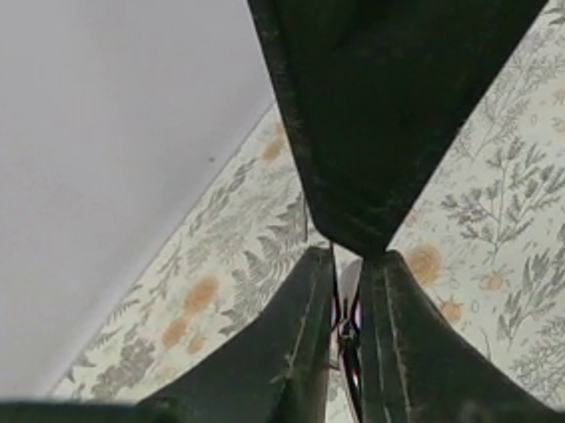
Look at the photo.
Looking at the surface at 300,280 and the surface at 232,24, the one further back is the surface at 232,24.
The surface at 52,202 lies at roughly 79.4 centimeters from the camera.
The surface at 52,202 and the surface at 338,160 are 71.1 centimeters apart.
